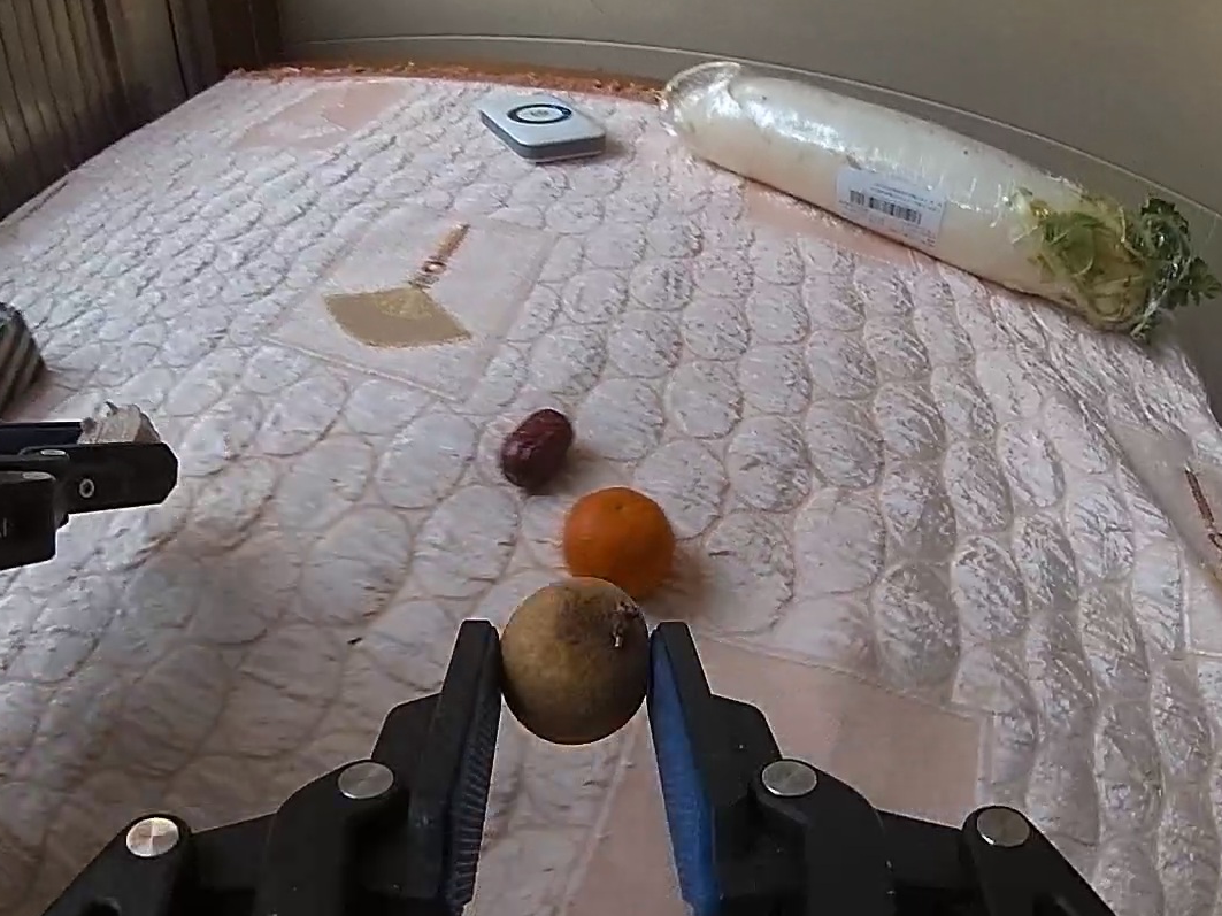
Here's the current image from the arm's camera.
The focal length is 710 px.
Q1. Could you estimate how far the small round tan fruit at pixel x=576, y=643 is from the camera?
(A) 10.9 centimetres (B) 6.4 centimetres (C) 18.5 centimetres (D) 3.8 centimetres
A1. A

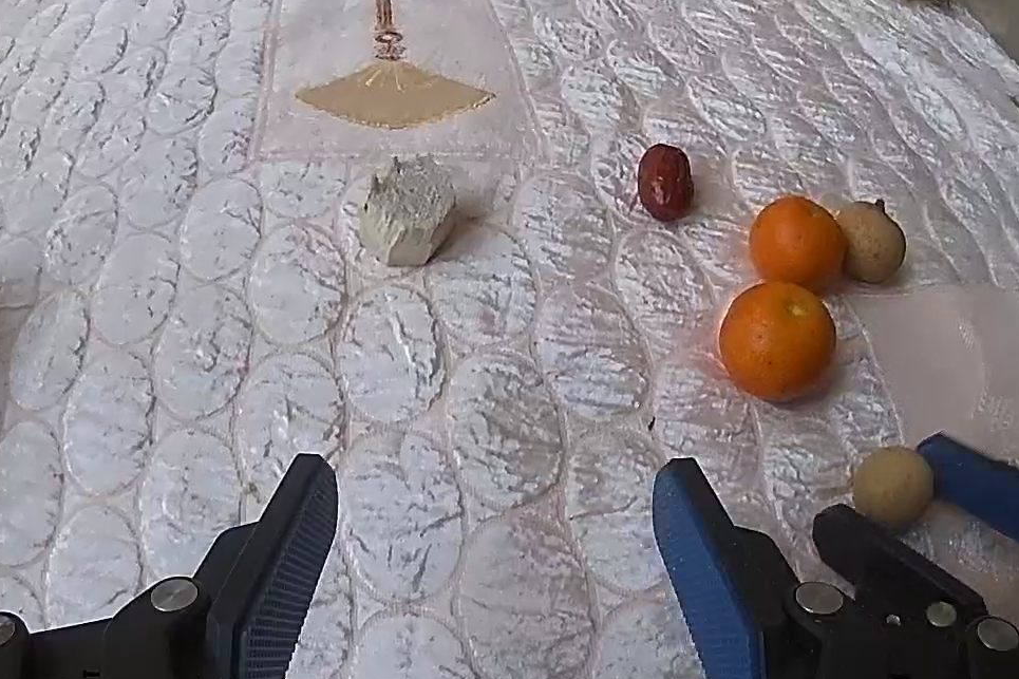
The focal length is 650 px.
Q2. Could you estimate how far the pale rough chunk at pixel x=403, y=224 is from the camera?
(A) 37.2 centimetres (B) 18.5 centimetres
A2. B

